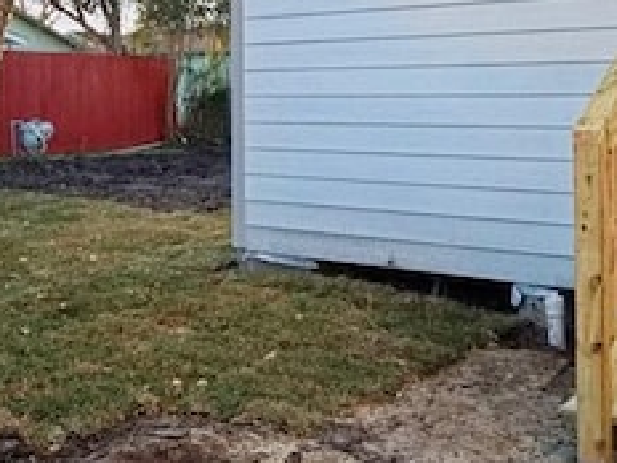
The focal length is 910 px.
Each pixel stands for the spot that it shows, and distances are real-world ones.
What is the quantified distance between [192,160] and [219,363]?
33.3ft

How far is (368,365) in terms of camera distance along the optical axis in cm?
387

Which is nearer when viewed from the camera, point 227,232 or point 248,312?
point 248,312

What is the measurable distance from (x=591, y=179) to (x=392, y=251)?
251 cm

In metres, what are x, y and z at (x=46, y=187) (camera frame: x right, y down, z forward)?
(-3.00, -0.54, 10.72)

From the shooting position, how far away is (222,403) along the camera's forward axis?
11.3 feet

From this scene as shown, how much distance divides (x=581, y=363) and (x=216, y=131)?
45.5 feet

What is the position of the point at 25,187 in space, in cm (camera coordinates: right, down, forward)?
(-322, -54, 1066)

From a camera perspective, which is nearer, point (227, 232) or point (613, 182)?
point (613, 182)

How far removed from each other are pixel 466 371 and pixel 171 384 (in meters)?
1.22

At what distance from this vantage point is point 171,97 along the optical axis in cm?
1651

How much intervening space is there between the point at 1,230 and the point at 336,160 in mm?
3546

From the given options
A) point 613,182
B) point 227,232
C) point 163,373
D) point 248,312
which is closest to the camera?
point 613,182

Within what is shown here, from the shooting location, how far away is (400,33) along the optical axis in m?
4.80

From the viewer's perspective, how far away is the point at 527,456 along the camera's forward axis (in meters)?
3.00

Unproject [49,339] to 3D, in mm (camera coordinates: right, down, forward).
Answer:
(-1146, 459, 4246)

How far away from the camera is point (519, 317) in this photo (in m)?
4.57

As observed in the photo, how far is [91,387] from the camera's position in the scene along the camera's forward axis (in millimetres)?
3590

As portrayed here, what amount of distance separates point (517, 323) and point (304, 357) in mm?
1180

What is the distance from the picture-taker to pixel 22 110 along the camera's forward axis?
1428 centimetres

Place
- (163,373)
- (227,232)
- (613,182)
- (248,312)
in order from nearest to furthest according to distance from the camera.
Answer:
1. (613,182)
2. (163,373)
3. (248,312)
4. (227,232)

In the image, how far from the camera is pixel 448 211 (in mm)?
4806

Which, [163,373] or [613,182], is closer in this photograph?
[613,182]
